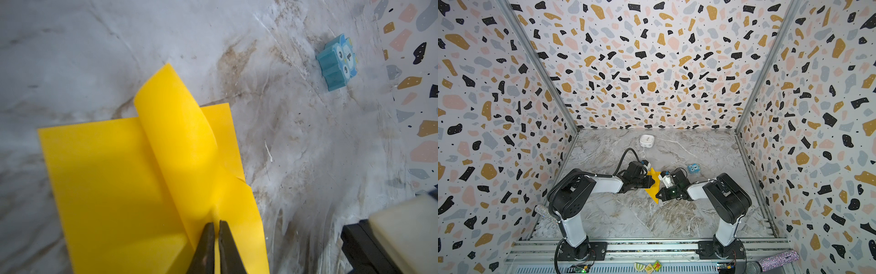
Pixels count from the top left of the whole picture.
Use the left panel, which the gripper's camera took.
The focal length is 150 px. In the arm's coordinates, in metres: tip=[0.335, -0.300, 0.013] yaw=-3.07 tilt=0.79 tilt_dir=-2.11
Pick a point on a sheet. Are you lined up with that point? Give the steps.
Sheet: at (106, 185)
Going straight down, the gripper lands at: (210, 230)
Error right in the image ≈ -0.057 m
Error up in the image ≈ 0.029 m
Image right, in the arm's axes = (cos(yaw), sin(yaw)) = (cos(-3.07), sin(-3.07)) = (-0.997, -0.072)
Image up, in the arm's axes = (-sin(yaw), cos(yaw)) = (0.072, -0.997)
Move = error right × image right + error up × image up = -0.057 × (-0.997, -0.072) + 0.029 × (0.072, -0.997) = (0.059, -0.025) m
Goal = tip + move = (0.335, -0.300) + (0.059, -0.025) = (0.394, -0.325) m
Distance to move = √(0.059² + (-0.025)²) = 0.064 m
Lined up (within 0.02 m)? 0.064 ≥ 0.02, so no
